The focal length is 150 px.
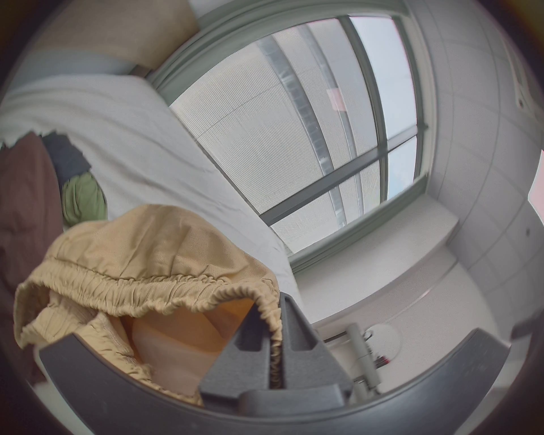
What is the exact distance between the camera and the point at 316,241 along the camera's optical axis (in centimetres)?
198.3

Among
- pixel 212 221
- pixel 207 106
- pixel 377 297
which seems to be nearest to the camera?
pixel 212 221

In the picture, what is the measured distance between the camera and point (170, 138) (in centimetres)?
59.0

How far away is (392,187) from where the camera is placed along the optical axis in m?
1.802

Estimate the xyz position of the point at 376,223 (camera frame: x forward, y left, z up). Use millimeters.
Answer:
(1920, -1567, -91)

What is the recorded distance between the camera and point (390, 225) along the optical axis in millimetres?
1927

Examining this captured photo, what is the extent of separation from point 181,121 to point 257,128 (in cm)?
58.7

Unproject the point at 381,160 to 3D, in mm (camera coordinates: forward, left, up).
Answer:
(1478, -1348, 705)

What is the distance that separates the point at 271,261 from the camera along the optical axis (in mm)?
1046

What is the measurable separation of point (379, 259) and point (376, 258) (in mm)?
47

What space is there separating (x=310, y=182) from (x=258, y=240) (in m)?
0.891

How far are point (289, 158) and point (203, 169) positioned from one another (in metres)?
0.807

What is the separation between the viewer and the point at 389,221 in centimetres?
196.7

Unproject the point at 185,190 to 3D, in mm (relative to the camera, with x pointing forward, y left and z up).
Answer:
(532, 344, 110)

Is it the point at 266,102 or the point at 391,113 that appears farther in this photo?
the point at 391,113

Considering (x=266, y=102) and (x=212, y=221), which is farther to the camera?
(x=266, y=102)

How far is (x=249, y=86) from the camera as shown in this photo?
84.8 centimetres

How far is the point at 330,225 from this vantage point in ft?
6.103

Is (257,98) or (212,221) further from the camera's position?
(257,98)

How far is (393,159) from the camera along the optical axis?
1511 mm

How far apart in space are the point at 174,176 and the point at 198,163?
12.00 inches

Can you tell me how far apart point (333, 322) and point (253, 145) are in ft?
9.476

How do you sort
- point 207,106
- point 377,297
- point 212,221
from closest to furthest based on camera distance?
point 212,221, point 207,106, point 377,297
